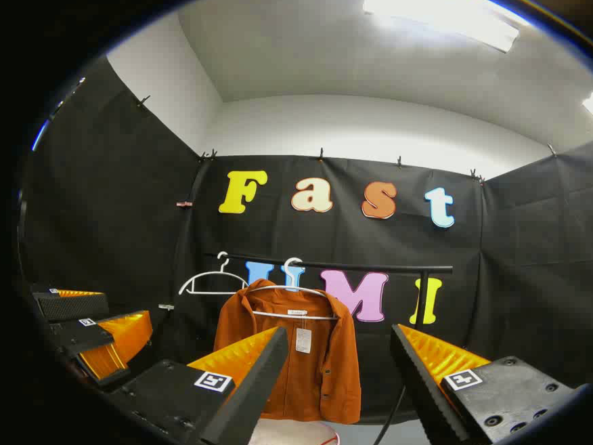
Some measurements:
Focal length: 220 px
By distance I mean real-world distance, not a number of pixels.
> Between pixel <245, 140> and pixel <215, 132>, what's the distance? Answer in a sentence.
Between pixel <245, 140> and pixel <215, 132>, the distance is 451 millimeters.
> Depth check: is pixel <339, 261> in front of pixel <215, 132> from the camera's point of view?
Yes.
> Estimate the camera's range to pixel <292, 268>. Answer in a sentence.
Relative to the camera, pixel <292, 268> sits at a depth of 1100 millimeters.
